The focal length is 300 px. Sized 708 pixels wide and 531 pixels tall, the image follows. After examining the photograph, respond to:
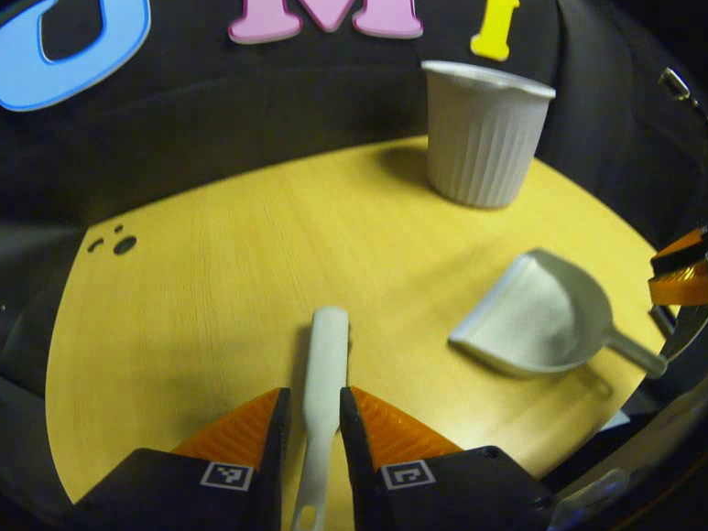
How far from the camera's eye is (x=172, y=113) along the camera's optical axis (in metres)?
0.31

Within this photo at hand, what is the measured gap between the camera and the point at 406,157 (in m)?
0.59

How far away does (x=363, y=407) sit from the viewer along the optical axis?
4.82 inches

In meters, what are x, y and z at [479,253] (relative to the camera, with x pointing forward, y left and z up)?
(0.396, -0.182, 0.019)

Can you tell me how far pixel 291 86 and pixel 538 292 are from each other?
491 millimetres

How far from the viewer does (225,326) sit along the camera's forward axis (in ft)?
1.04

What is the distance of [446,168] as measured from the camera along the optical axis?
42.3 centimetres

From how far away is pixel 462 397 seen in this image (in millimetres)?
259

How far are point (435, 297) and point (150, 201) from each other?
517 millimetres

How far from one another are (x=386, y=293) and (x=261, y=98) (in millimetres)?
372

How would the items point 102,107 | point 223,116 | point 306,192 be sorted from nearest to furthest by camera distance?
point 102,107
point 223,116
point 306,192

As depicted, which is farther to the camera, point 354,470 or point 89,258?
point 89,258

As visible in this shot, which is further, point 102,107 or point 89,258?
point 89,258

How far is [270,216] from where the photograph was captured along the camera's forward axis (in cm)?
45.6

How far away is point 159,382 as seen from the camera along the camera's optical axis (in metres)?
0.26

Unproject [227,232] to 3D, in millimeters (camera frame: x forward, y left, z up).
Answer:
(432, 200, 61)

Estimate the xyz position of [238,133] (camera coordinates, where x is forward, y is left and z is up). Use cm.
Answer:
(40.6, 18.1, 24.7)

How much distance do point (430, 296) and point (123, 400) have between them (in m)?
0.40

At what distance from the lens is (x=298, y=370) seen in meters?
0.28

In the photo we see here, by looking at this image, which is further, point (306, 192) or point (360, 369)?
point (306, 192)

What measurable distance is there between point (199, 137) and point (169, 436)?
47.5 cm

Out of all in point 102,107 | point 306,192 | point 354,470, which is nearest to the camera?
point 354,470

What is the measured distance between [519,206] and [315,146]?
399mm
